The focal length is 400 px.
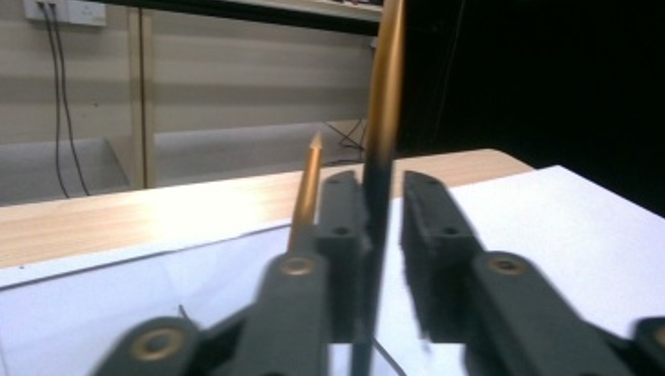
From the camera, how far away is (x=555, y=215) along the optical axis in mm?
413

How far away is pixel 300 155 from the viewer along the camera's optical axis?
1.929 meters

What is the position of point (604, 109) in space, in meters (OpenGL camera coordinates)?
(0.763, 0.220, -1.075)

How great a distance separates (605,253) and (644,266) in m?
0.033

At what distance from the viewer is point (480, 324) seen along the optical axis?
6.9 centimetres

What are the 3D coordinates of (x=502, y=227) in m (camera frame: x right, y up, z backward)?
(0.161, -0.038, -0.370)

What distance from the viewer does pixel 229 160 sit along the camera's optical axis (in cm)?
172.0

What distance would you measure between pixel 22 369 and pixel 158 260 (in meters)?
0.084

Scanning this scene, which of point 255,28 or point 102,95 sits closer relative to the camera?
point 102,95

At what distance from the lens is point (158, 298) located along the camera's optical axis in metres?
0.221

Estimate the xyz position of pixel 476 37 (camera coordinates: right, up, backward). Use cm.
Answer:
(50.2, 52.5, -134.0)

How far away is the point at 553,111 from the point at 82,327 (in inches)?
52.17

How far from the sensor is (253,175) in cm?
178.9

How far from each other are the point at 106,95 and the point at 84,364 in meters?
1.214

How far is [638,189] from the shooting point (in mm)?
1029

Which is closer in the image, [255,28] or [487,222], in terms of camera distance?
[487,222]

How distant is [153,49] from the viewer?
1214mm

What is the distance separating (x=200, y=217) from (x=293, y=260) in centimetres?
25.4

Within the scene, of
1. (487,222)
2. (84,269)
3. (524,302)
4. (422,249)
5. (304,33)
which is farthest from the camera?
(304,33)

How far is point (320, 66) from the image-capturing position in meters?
1.596

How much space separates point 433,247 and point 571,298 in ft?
0.928

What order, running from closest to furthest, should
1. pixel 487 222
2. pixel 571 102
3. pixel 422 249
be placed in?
pixel 422 249
pixel 487 222
pixel 571 102

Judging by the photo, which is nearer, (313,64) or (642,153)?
(642,153)
